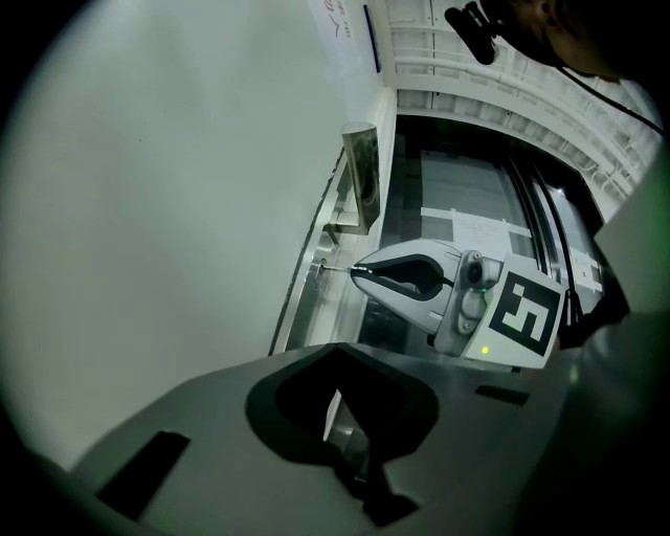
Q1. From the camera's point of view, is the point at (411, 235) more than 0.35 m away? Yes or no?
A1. yes

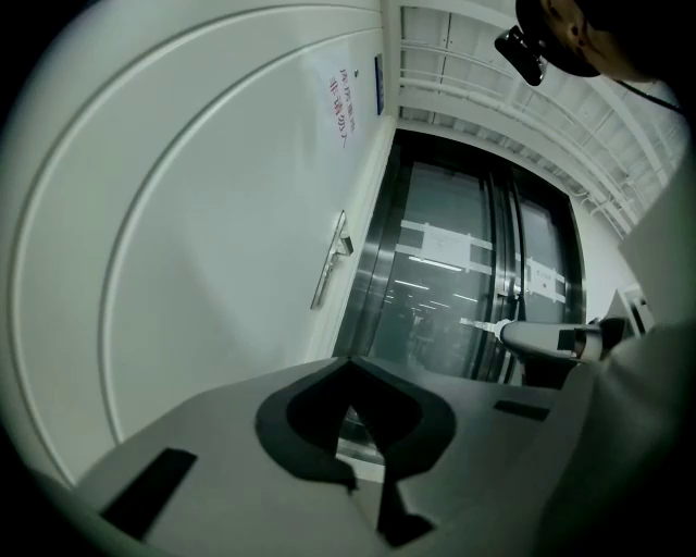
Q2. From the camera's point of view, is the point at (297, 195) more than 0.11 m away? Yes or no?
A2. yes

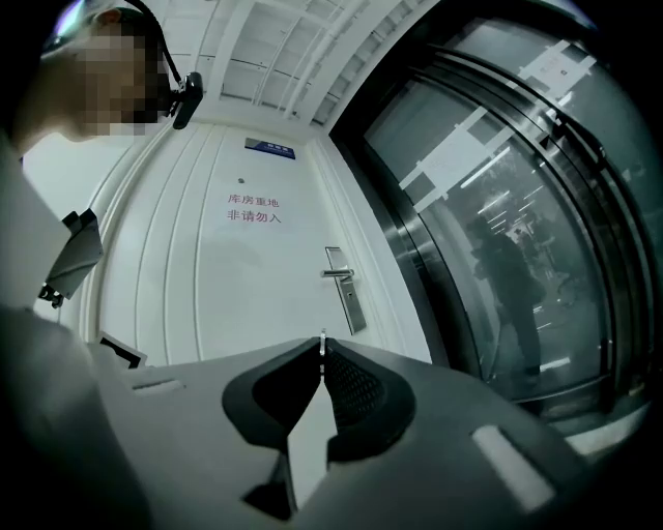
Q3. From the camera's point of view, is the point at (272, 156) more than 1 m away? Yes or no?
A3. no

